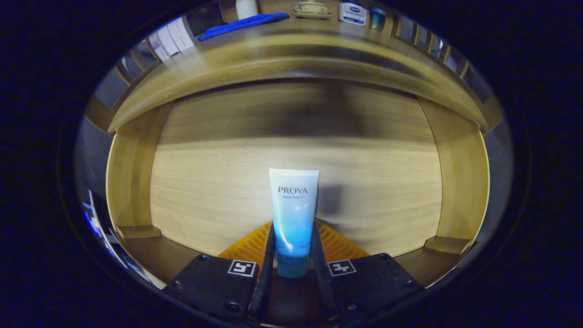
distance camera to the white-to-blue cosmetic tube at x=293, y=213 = 11.2 cm
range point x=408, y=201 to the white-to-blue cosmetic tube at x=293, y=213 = 14.8 cm
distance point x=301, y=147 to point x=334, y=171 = 4.8 cm
